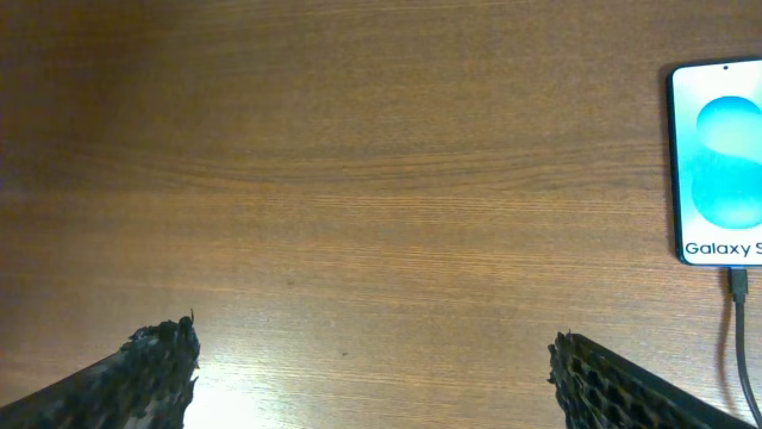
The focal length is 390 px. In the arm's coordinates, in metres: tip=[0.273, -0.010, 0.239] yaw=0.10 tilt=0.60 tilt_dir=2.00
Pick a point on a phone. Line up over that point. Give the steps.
Phone: at (716, 89)
Going straight down, the gripper lands at: (440, 283)
Offset right in the image ~ 0.217 m
Offset up in the image ~ 0.156 m
Image right, in the arm's axes = (cos(yaw), sin(yaw)) = (cos(0.10), sin(0.10)) = (0.995, 0.100)
Image up, in the arm's axes = (-sin(yaw), cos(yaw)) = (-0.100, 0.995)
Move = offset right * image right + offset up * image up = 0.217 * (0.995, 0.100) + 0.156 * (-0.100, 0.995) = (0.200, 0.177) m
Target = tip + move = (0.273, -0.010) + (0.200, 0.177) = (0.473, 0.167) m
Length of the move = sqrt(0.200**2 + 0.177**2) = 0.267 m
Lined up already (within 0.02 m)? 0.267 >= 0.02, so no
